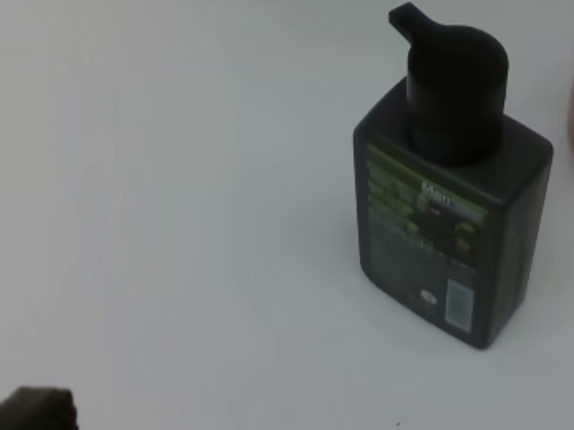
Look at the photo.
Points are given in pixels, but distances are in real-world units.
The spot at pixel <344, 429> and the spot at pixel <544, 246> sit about 4.6 inches from each other.
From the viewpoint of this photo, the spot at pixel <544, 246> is 16.7 inches away.
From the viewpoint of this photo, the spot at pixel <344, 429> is 15.2 inches away.
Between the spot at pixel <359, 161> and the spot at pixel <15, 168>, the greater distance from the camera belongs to the spot at pixel <15, 168>.
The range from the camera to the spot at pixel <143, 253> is 17.4 inches.
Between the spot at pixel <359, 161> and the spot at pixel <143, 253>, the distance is 5.1 inches.
